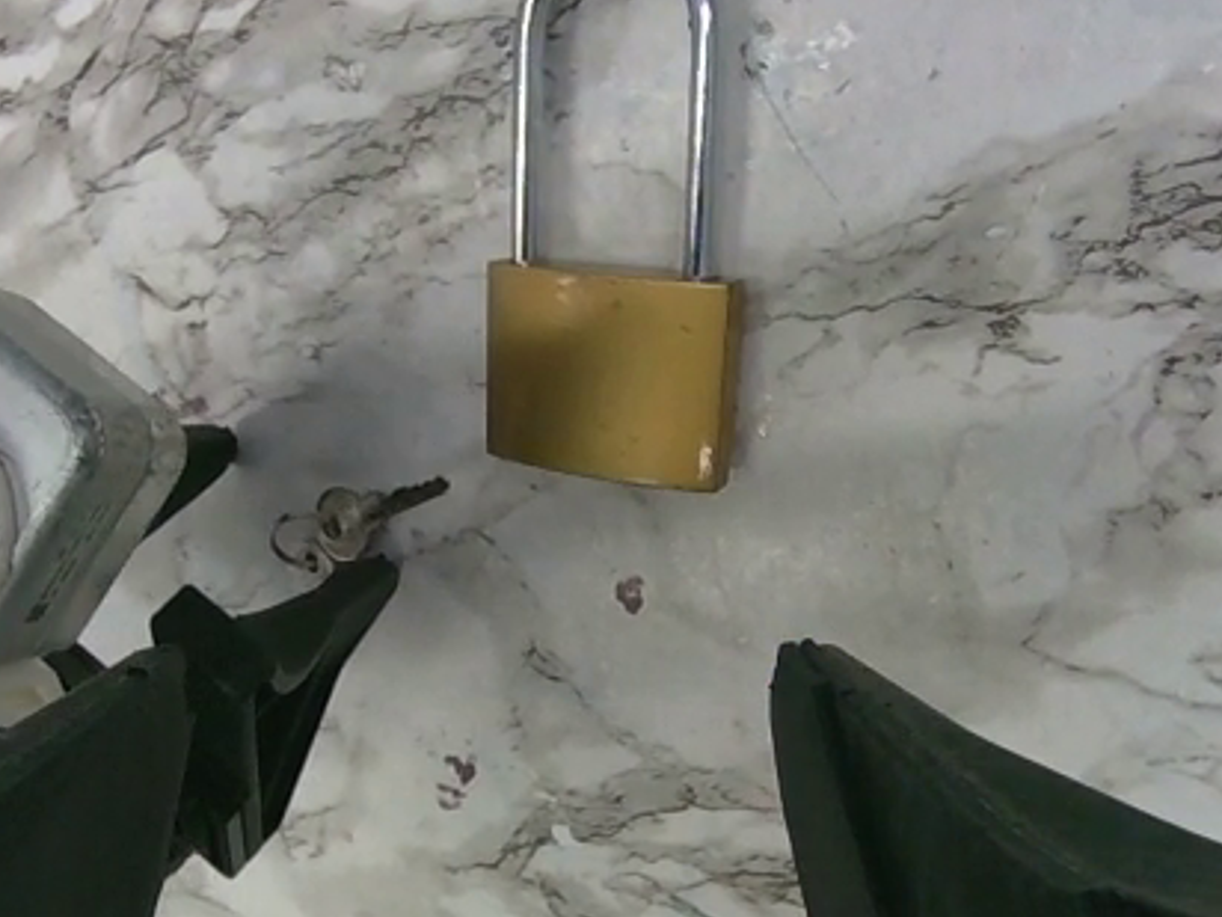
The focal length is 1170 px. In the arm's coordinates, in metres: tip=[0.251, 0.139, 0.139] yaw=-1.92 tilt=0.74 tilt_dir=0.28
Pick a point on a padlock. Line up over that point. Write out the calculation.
Padlock: at (612, 357)
Where the gripper would land: (777, 461)
Offset right in the picture ≈ -0.031 m
Offset up in the picture ≈ 0.024 m
Picture right, in the arm's axes = (cos(yaw), sin(yaw)) = (cos(-1.92), sin(-1.92)) = (-0.342, -0.940)
Picture up, in the arm's axes = (-sin(yaw), cos(yaw)) = (0.940, -0.342)
Move = offset right × picture right + offset up × picture up = -0.031 × (-0.342, -0.940) + 0.024 × (0.940, -0.342) = (0.033, 0.021) m
New position = tip + move = (0.251, 0.139) + (0.033, 0.021) = (0.284, 0.160) m
Length of the move = √(0.033² + 0.021²) = 0.039 m
Lined up before moving (within 0.02 m)? 0.039 ≥ 0.02, so no
